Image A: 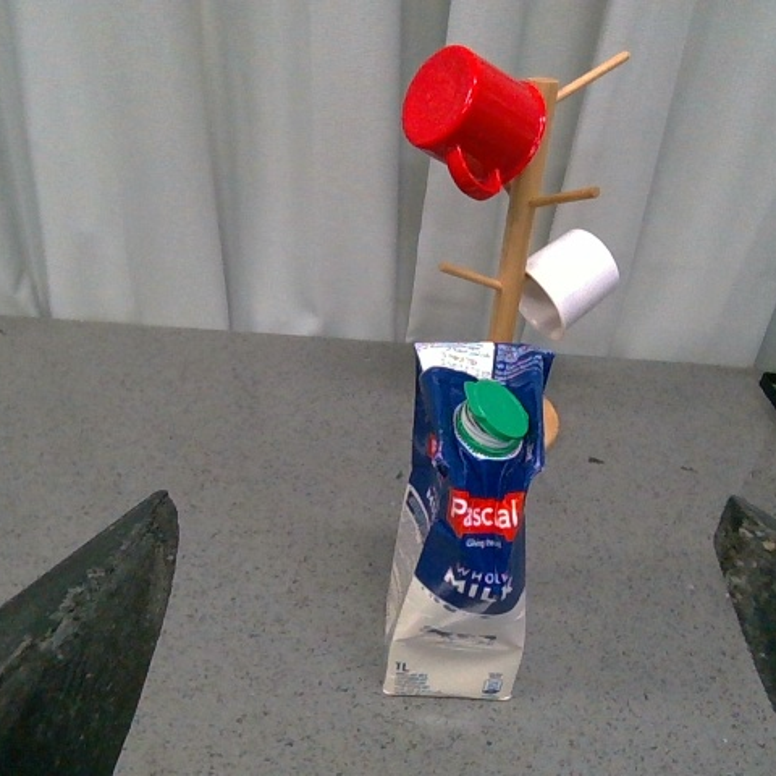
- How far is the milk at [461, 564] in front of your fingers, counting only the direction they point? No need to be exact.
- The milk at [461, 564] is 5 inches ahead.
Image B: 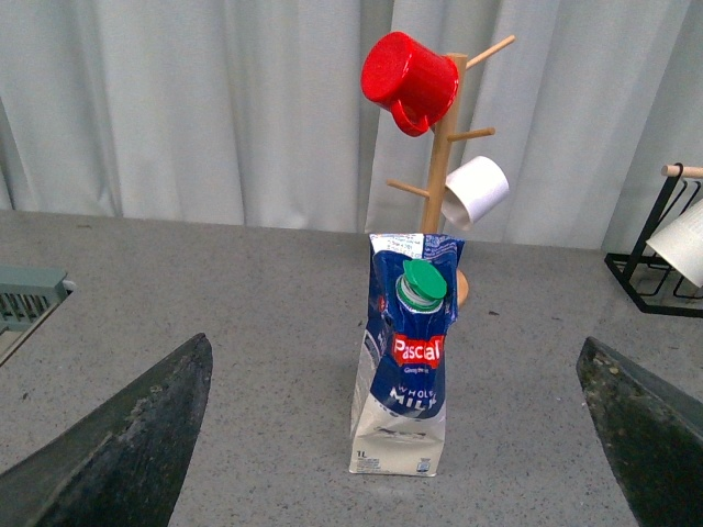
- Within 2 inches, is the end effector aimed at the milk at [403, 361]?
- no
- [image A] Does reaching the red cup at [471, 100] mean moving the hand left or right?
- Pretty sure it's right.
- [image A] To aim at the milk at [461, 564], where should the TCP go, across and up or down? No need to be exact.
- The move is 1 inch right and 5 inches down.
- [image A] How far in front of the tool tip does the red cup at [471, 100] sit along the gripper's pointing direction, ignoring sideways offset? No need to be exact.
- Approx. 14 inches.
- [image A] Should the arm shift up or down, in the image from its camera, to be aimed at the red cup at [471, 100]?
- Camera frame says up.
